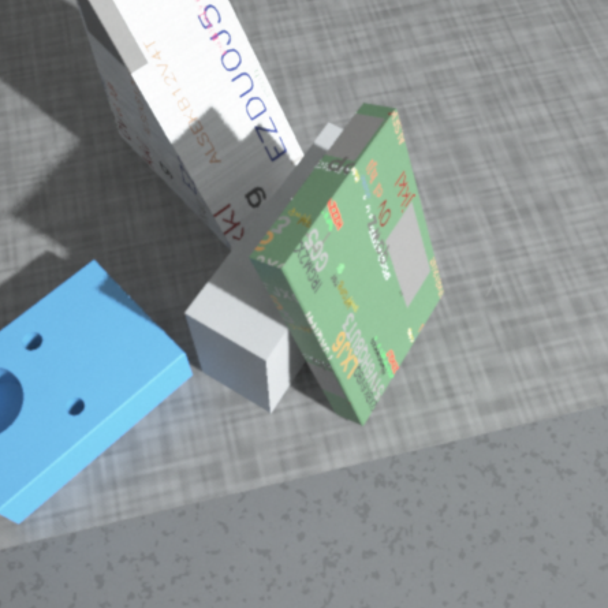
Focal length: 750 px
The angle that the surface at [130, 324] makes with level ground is 0°.
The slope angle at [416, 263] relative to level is 69°.
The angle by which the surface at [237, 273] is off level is 0°.
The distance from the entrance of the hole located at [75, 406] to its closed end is 0.9 cm.
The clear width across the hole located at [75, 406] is 0.7 cm.
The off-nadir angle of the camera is 26°.
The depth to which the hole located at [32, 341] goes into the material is 1.2 cm.
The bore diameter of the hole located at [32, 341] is 0.7 cm.
